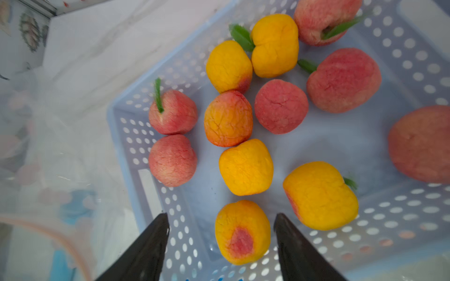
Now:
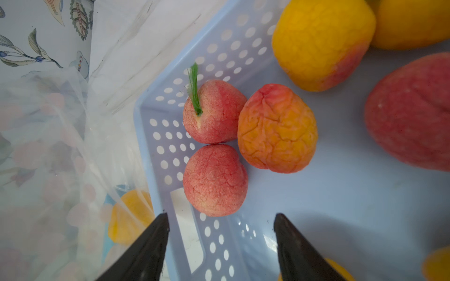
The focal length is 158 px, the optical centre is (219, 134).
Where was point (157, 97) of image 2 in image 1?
[127, 101]
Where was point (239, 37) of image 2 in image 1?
[187, 64]
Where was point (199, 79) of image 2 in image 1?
[161, 89]
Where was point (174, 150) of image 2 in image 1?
[140, 142]
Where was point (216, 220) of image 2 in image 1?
[174, 195]
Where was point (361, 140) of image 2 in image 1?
[258, 125]
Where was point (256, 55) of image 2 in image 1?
[199, 76]
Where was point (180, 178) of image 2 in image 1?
[145, 161]
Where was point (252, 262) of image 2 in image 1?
[202, 222]
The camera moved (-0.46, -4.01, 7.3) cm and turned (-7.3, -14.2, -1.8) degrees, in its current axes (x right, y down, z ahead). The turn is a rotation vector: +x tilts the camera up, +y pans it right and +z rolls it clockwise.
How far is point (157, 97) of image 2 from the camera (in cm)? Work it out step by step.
Match in image 1: (127, 101)
Lens distortion: small
Corrected for the turn = (127, 101) rotated by (7.3, 14.2, 1.8) degrees = (173, 82)
Disparity in x = 173 - 157 = 16 px
Pixels from centre = 173 - 219 = -46 px
Depth = (focal length * move right - pixels from centre * move ahead) / disparity = (158 * (-0.46) - (-46) * 7.3) / 16 = (-72.68 - (-335.8)) / 16 = 263.12 / 16 = 16.4 cm
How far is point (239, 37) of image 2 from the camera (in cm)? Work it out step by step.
Match in image 1: (187, 64)
Lens distortion: small, but non-square pixels can throw off triangulation
Depth by eye ≈ 12.4 cm
